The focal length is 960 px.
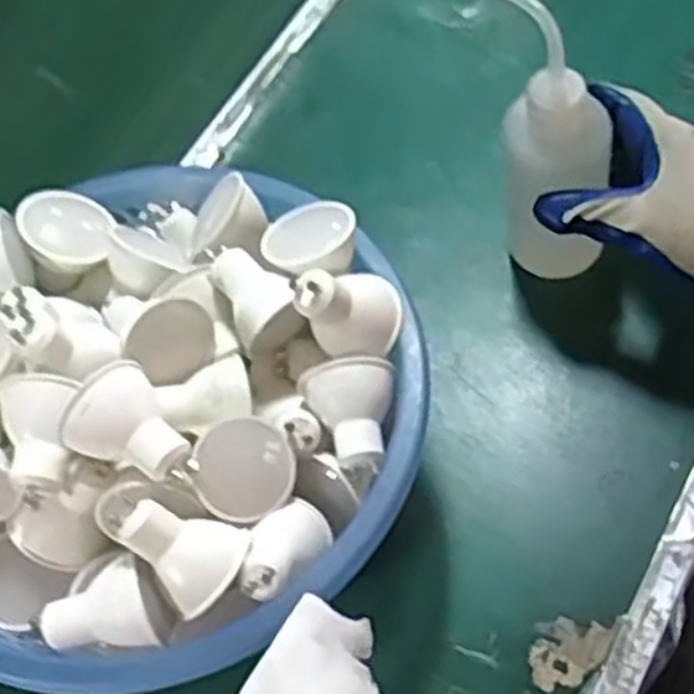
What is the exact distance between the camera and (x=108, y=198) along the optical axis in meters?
0.557

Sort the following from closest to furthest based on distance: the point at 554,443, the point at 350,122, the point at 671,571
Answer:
1. the point at 671,571
2. the point at 554,443
3. the point at 350,122

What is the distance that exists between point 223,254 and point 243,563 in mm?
157

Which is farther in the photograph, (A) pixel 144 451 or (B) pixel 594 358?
(B) pixel 594 358

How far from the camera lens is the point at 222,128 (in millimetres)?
705

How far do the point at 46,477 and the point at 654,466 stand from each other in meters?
0.315

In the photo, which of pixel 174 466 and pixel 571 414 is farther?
pixel 571 414

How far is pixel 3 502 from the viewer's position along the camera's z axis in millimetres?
461

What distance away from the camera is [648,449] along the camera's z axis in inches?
20.76

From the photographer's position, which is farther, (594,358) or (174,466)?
(594,358)

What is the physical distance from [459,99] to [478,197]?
92 mm

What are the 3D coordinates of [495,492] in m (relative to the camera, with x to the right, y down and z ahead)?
(0.084, 0.083, 0.530)

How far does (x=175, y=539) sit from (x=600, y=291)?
1.000ft

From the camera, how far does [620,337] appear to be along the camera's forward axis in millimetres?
568

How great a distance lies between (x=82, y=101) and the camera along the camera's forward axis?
78.3cm

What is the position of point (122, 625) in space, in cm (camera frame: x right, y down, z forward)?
(-9.6, 12.2, 42.5)

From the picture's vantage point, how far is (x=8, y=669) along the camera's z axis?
1.407 feet

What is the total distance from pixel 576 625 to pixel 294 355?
205mm

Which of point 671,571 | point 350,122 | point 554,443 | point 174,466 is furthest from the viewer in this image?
point 350,122

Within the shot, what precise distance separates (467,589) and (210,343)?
0.610 ft

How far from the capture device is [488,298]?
1.948ft

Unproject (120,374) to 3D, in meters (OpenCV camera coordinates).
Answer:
(-0.098, 0.014, 0.445)

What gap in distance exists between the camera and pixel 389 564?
1.684 feet
